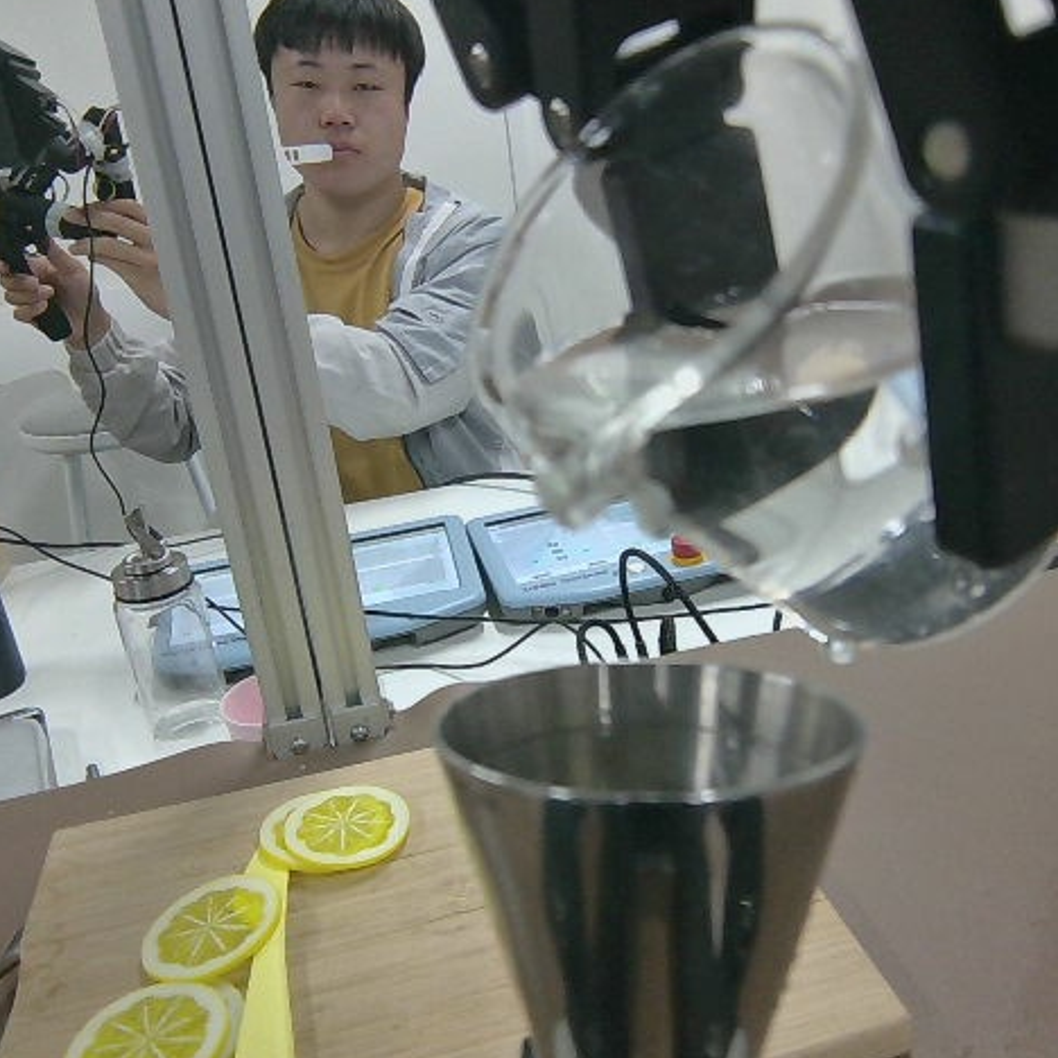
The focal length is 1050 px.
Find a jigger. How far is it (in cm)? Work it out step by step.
Position in the image: (647, 864)
Edge pixels: (475, 864), (824, 864)
Size in the image = 824 - 475 = 349 px
Actual size ≈ 4.8 cm
Depth = focal length · actual size / size in the image = 1050 · 4.8 / 349 = 14.4 cm
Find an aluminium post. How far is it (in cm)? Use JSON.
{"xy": [238, 365], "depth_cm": 50.4}
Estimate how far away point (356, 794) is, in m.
0.51
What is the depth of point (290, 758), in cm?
57.4
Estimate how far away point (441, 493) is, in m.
1.26
